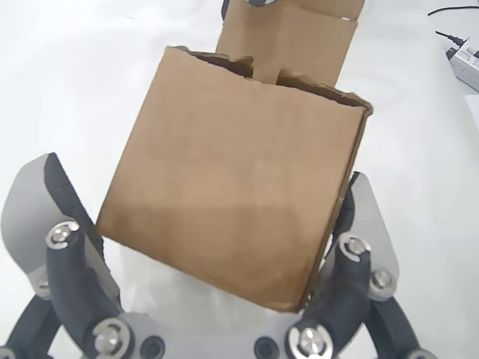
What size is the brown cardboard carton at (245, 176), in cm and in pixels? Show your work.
True size ≈ 8.5 cm
Edges: (132, 132), (336, 211)
Apparent size = sqrt((336 - 132)^2 + (211 - 132)^2) = 219 px
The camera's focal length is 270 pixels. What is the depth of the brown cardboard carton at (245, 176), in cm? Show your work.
Depth = focal length * true size / apparent size = 270 * 8.5 / 219 = 10.5 cm
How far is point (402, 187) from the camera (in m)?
0.185
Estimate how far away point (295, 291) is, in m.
0.089
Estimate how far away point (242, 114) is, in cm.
10.6
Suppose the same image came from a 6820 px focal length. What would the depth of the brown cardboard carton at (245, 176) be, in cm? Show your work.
Depth = focal length * true size / apparent size = 6820 * 8.5 / 219 = 264.7 cm
